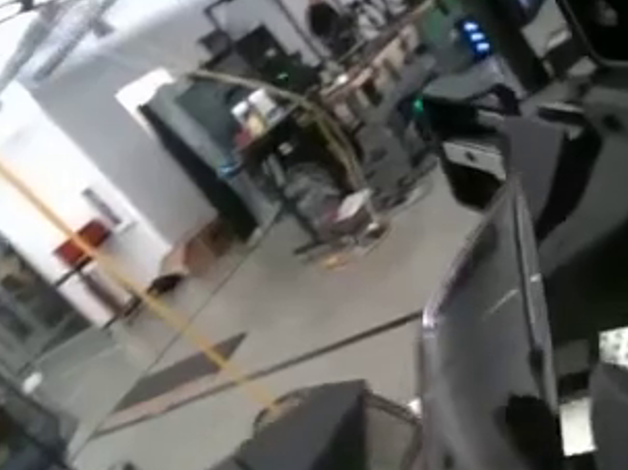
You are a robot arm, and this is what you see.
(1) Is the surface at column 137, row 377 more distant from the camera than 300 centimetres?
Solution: yes
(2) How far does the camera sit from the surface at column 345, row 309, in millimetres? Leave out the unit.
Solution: 3647
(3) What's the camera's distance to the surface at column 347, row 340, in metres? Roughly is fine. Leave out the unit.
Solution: 3.31
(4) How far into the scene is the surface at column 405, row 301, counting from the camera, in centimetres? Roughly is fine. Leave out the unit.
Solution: 320
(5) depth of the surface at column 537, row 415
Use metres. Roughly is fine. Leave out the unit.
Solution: 0.12
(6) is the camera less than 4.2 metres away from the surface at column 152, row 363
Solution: no
